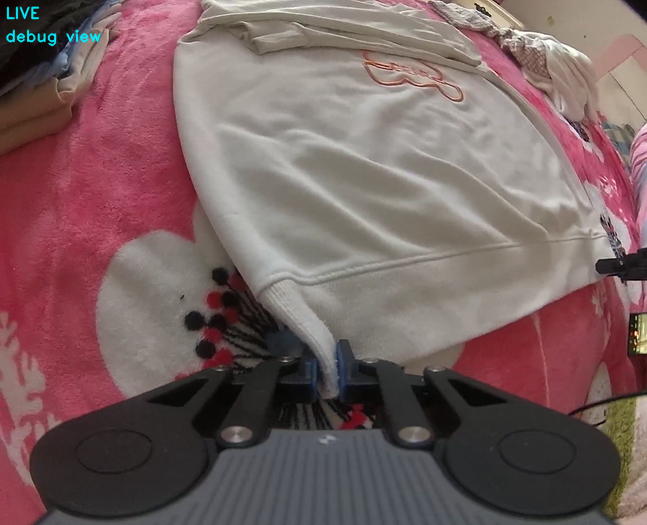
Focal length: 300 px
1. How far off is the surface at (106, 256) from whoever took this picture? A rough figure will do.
6 in
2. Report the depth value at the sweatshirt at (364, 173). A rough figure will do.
8 in
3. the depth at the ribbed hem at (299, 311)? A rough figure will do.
5 in
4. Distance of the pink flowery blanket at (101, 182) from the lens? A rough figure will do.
6 in
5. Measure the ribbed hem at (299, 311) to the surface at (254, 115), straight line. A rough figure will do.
6 in
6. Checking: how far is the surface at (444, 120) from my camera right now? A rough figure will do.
10 in
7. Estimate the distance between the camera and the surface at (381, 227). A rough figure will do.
8 in
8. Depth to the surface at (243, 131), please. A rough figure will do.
7 in
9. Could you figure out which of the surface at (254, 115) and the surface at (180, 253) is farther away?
the surface at (254, 115)
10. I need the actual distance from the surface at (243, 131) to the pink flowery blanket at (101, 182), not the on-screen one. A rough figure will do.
4 in
